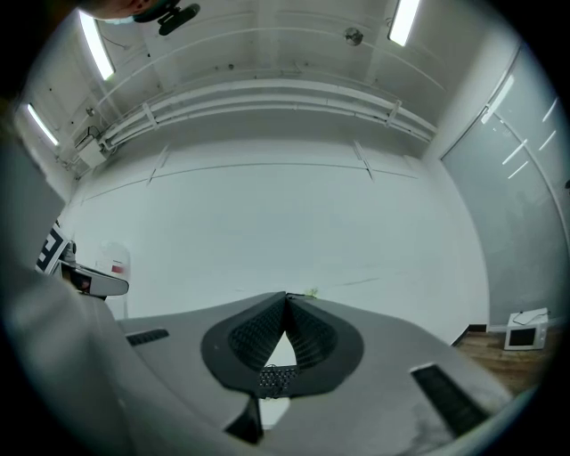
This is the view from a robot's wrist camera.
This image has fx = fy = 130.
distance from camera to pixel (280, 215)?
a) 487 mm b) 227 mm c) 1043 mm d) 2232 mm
c

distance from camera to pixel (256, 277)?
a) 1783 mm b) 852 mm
b

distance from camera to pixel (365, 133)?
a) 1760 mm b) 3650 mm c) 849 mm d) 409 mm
a

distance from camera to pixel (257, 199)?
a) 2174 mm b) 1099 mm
b

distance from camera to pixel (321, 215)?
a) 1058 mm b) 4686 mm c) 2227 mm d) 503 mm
a

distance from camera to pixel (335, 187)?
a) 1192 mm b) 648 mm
a

